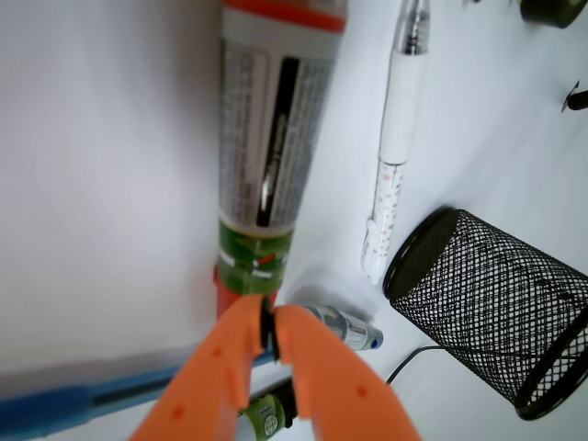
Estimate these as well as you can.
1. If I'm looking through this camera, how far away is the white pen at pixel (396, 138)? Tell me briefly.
Roughly 11.1 cm from the viewpoint.
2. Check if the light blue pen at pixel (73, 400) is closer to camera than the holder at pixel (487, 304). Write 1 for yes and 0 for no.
1
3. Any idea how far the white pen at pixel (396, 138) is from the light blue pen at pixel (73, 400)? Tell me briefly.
Approximately 12.3 cm.
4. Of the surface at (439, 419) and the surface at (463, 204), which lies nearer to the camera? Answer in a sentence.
The surface at (463, 204) is nearer.
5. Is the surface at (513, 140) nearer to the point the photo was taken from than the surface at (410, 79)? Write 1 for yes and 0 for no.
0
